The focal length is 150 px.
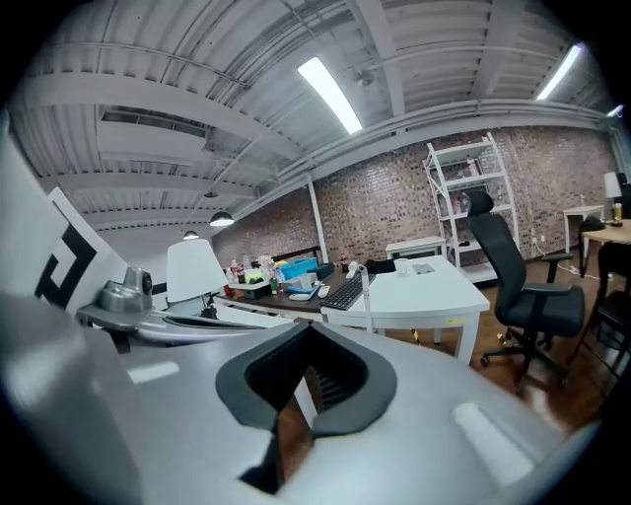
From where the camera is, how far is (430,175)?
1868 millimetres

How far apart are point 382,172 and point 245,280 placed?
266.4 centimetres

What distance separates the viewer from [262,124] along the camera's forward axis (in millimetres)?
1789

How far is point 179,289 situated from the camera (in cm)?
33.3

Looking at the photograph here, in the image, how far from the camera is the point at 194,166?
219.8cm

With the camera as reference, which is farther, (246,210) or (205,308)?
(246,210)

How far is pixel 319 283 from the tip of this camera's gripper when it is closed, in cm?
88.4

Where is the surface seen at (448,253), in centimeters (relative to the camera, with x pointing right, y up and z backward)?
(194.3, -7.1, -171.4)

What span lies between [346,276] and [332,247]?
1900mm

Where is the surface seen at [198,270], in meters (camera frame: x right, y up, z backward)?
(-0.343, -0.065, -0.380)

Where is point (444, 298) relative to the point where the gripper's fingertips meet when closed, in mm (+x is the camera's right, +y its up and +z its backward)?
(461, -118, -298)

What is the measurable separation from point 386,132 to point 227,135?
2540 mm

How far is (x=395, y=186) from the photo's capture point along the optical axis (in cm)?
223.8

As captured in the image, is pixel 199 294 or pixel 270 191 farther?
pixel 270 191

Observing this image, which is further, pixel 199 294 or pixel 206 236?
pixel 206 236

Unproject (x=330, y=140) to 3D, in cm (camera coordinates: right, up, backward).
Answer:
(34.5, 213.9, -254.4)

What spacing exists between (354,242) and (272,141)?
7.312ft

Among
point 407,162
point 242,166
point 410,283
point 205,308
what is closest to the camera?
point 205,308

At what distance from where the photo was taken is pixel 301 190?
3.202 m

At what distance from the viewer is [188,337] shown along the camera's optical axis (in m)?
0.068

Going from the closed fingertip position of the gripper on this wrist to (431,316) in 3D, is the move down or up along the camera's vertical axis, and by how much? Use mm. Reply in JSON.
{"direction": "down", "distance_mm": 158}

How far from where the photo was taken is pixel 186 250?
374 millimetres

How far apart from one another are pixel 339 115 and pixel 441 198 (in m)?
1.965

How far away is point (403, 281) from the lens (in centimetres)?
66.4

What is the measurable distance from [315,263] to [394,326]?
3.276ft

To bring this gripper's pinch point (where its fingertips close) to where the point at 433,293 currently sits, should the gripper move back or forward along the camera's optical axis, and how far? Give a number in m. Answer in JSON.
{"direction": "forward", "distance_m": 0.357}

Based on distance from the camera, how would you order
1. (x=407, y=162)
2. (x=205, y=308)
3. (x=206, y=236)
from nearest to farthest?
(x=205, y=308), (x=407, y=162), (x=206, y=236)
